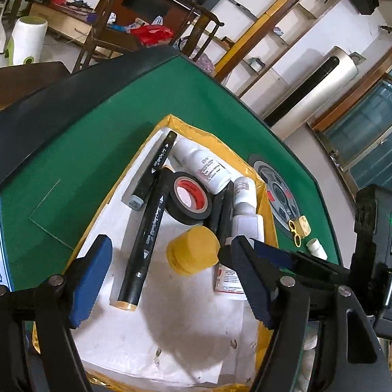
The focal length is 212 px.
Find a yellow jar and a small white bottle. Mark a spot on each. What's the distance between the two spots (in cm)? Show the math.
Yellow jar: pixel (192, 251), depth ≈ 16.5 cm
Small white bottle: pixel (317, 249), depth ≈ 36.8 cm
Gap across the image ≈ 31.8 cm
Depth gap = 36.8 - 16.5 = 20.3 cm
Straight-line distance = √(gap across the image² + depth gap²) = √(31.8² + 20.3²) = 37.7 cm
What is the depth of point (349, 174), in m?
1.33
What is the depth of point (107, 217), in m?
0.17
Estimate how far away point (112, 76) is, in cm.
30.9
